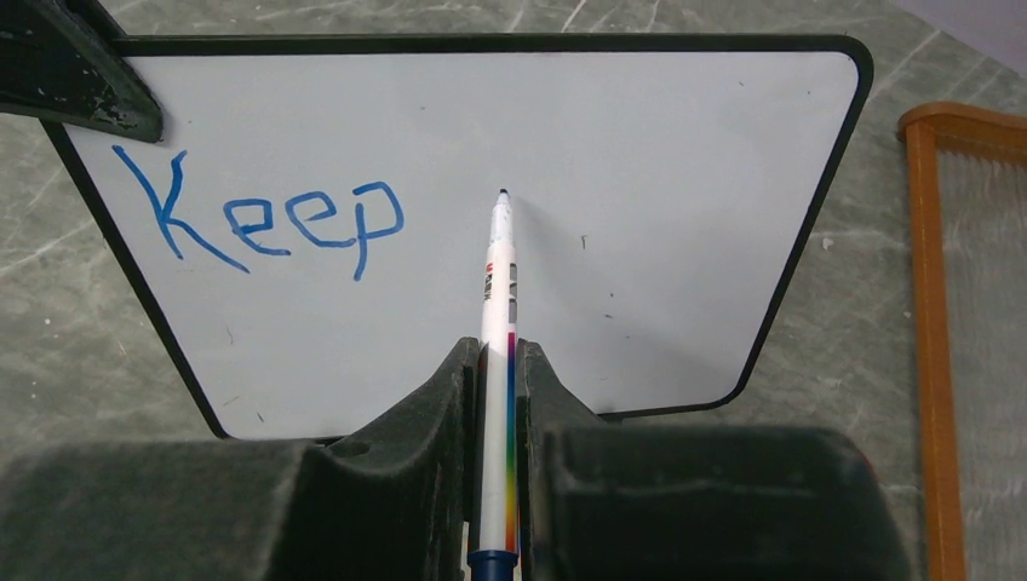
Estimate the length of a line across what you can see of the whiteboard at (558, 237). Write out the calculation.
True span ≈ 29.9 cm
Opposite edges: (108, 239), (806, 236)
Apparent span = sqrt((806 - 108)^2 + (239 - 236)^2) = 698 px
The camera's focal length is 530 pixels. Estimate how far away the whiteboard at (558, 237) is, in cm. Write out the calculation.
Distance from the camera = focal length * true span / apparent span = 530 * 29.9 / 698 = 22.7 cm
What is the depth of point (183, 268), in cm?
21.8
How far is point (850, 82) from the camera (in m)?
0.203
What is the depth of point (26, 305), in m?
0.319
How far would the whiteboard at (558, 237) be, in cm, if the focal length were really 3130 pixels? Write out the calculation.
Distance from the camera = focal length * true span / apparent span = 3130 * 29.9 / 698 = 134.1 cm
